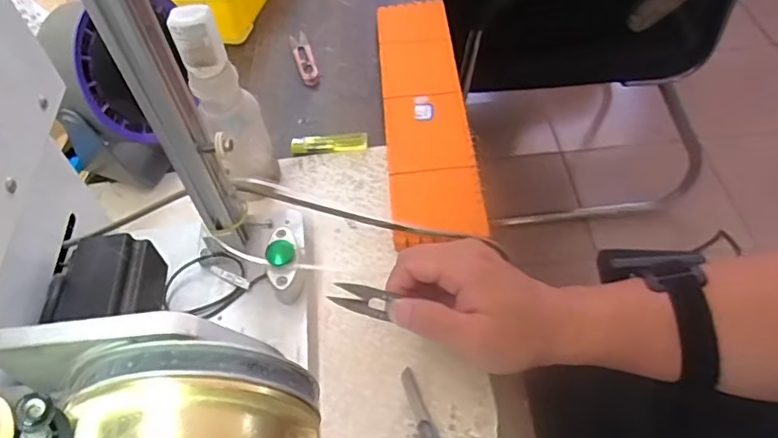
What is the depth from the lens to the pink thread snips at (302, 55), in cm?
68.2
